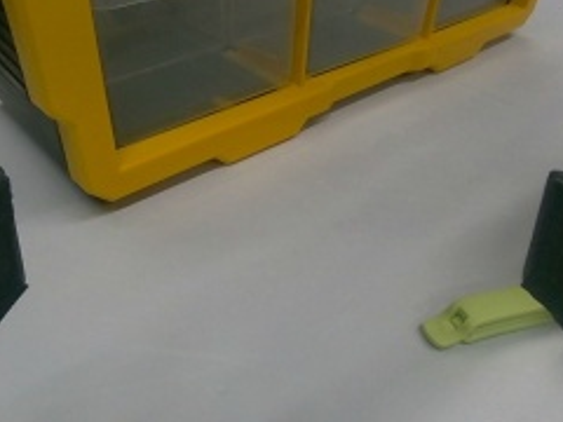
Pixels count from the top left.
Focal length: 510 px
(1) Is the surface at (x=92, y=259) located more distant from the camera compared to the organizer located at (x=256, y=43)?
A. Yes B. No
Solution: B
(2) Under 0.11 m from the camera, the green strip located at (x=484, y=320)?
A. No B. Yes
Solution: A
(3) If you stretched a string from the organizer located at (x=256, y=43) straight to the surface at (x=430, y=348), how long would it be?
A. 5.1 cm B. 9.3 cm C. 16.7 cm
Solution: C
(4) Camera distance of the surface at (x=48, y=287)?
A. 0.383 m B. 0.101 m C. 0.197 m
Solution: C
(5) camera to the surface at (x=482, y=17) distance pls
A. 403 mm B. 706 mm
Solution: A
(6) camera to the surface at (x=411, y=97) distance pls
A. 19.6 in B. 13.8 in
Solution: B
